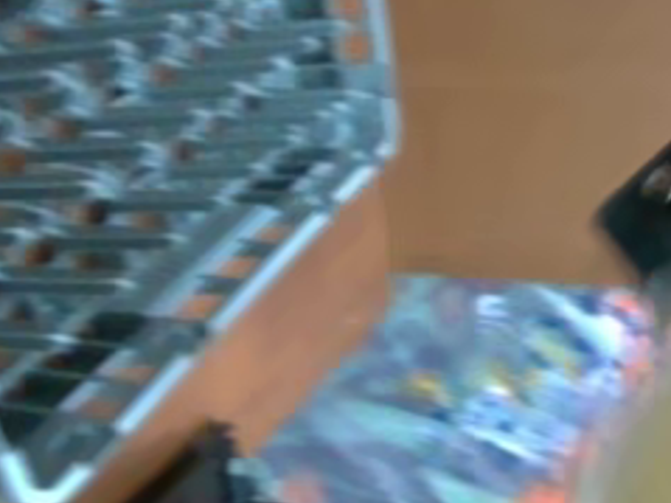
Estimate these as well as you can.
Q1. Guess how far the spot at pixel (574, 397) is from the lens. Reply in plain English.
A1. I'd estimate 39.3 inches.

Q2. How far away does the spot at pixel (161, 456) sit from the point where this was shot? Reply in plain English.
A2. Roughly 25.2 inches from the viewpoint.

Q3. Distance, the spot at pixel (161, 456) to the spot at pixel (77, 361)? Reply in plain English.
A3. Approximately 6.6 inches.

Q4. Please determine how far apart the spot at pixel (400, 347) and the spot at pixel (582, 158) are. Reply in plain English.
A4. Around 12.1 inches.

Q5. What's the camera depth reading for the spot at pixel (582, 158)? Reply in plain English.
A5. About 36.2 inches from the camera.

